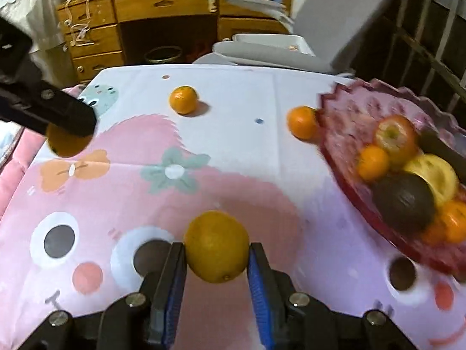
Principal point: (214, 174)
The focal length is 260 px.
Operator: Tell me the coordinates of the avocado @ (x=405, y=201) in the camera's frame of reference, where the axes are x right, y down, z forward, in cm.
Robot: [16.7, 1.6, 18.4]
